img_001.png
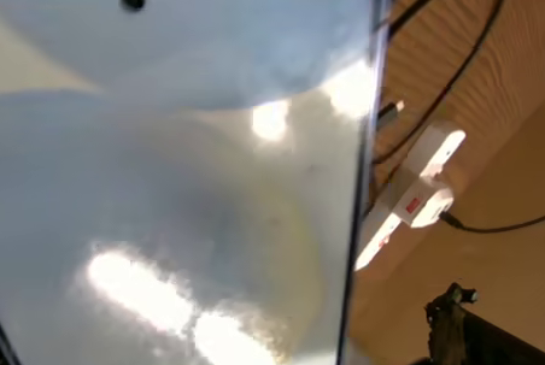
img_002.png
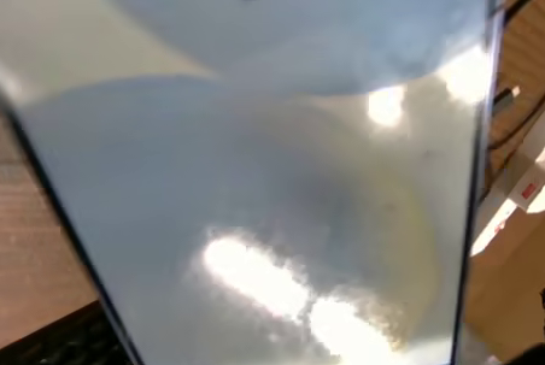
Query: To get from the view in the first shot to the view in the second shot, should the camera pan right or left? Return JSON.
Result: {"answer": "left"}
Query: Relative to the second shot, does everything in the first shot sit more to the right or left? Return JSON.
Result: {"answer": "left"}
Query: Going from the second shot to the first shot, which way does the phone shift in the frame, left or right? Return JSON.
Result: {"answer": "left"}
